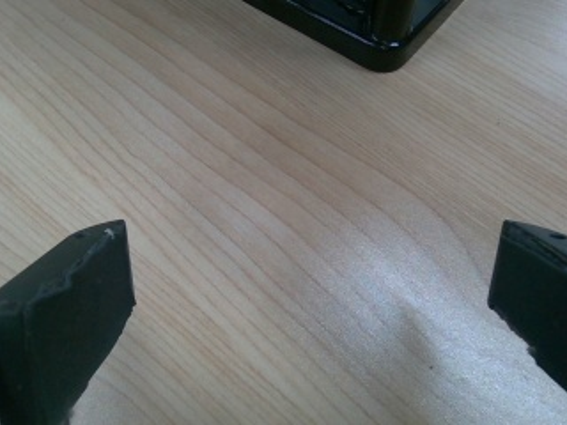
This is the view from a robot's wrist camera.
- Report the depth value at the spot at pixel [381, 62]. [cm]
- That's 17.0 cm.
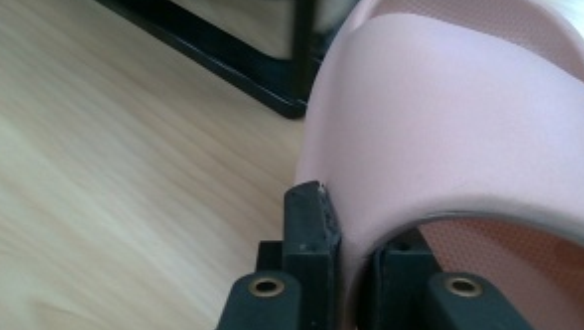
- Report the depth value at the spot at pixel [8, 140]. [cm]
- That's 26.7 cm.
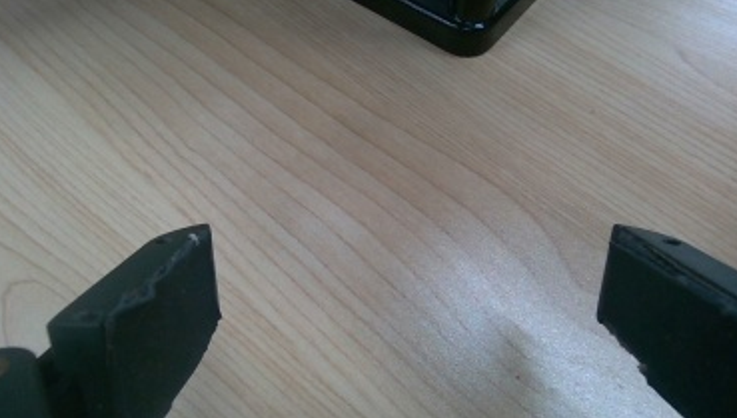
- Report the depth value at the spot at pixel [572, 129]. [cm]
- That's 16.2 cm.
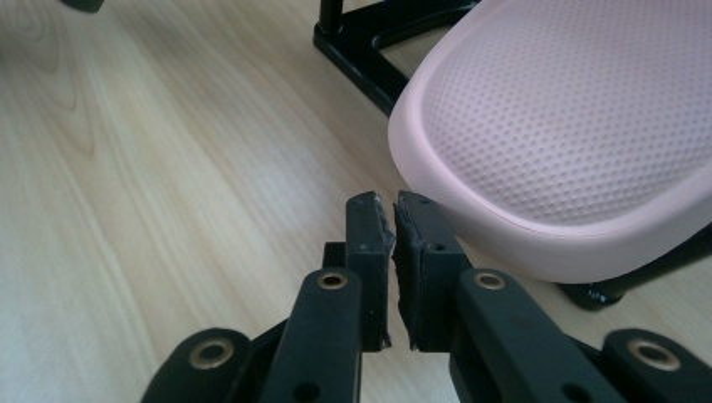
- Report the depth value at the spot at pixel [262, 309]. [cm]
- That's 17.6 cm.
